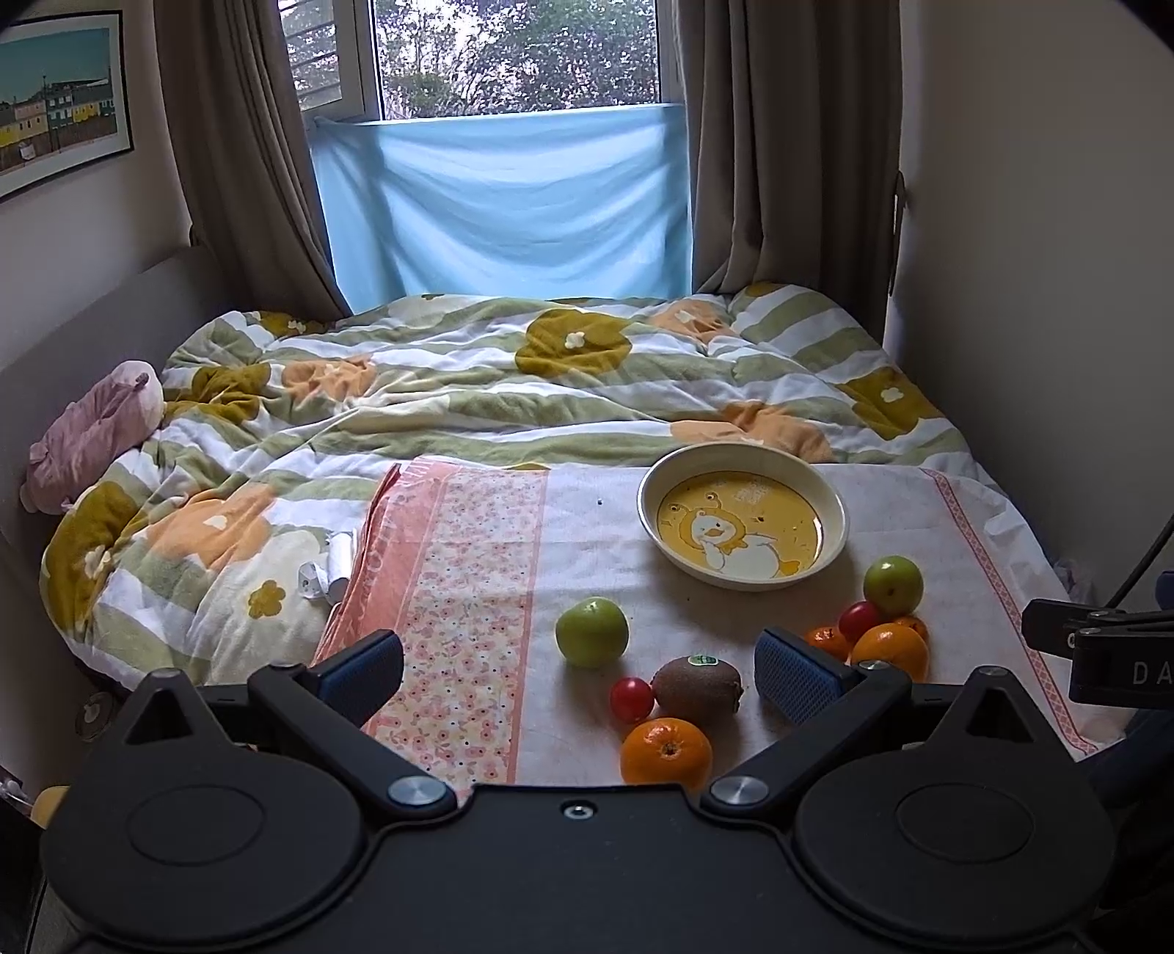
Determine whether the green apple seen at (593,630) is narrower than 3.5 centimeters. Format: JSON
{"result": false}
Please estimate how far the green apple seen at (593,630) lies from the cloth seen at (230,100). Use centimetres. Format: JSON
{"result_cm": 173.2}
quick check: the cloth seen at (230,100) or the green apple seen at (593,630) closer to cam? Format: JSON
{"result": "green apple"}
